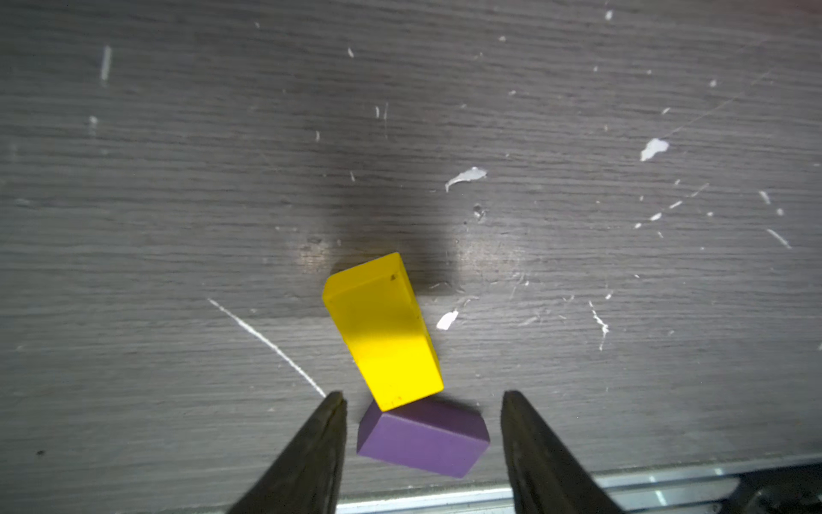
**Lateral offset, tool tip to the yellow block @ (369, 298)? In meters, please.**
left: 0.017

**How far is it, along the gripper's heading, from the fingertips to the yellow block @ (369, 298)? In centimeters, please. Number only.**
2.2

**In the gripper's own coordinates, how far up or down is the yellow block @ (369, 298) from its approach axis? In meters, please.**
up: 0.027

